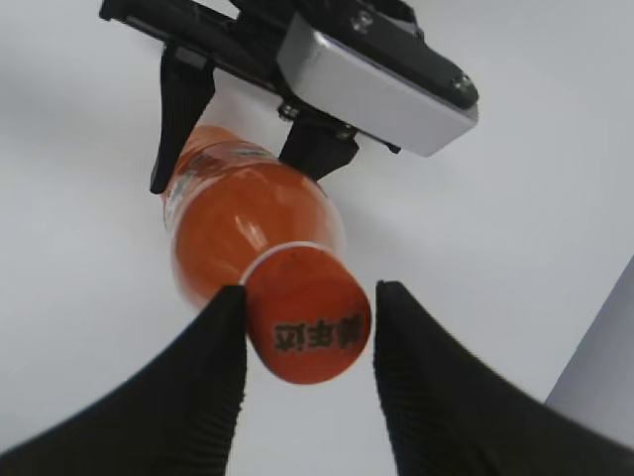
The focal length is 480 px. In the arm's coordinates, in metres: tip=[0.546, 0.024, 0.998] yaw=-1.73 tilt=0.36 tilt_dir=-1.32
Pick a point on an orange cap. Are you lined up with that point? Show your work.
Orange cap: pixel (306, 327)
Spot straight below the gripper: (314, 321)
Error right in the picture ≈ -0.006 m
Error up in the picture ≈ 0.005 m
Picture right, in the arm's axes = (cos(yaw), sin(yaw)) = (cos(-1.73), sin(-1.73)) = (-0.159, -0.987)
Picture up, in the arm's axes = (-sin(yaw), cos(yaw)) = (0.987, -0.159)
Move = error right · picture right + error up · picture up = -0.006 · (-0.159, -0.987) + 0.005 · (0.987, -0.159) = (0.006, 0.005) m
Target = tip + move = (0.546, 0.024) + (0.006, 0.005) = (0.552, 0.029) m
Length of the move = √(0.006² + 0.005²) = 0.008 m
Lined up (within 0.02 m)? 0.008 < 0.02, so yes
